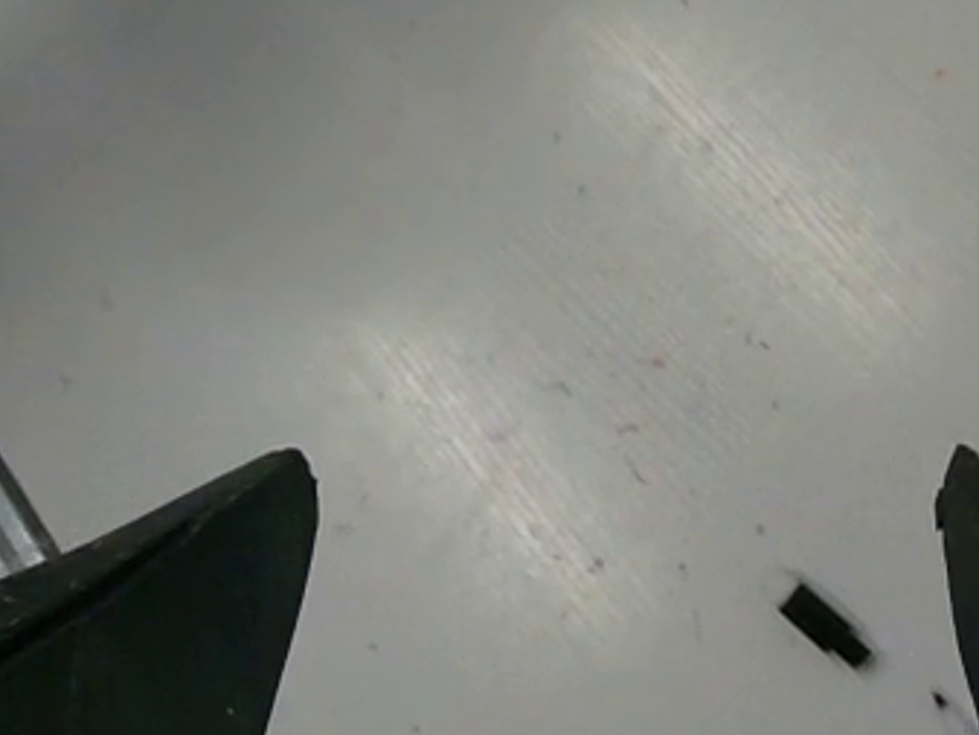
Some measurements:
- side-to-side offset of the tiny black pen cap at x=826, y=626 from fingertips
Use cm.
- right by 6cm
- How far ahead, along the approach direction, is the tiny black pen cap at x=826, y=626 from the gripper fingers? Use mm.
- 96mm
